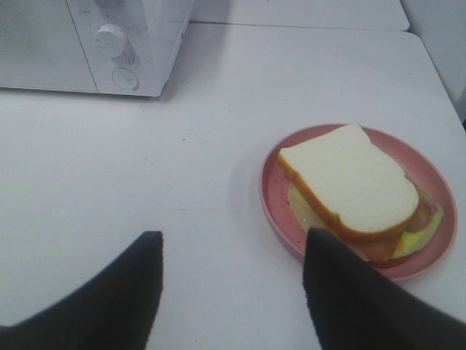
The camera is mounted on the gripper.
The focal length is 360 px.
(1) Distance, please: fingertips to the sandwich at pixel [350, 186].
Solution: 27 centimeters
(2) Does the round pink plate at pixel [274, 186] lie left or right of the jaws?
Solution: right
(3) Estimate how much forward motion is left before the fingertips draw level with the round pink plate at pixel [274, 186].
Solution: 28 centimeters
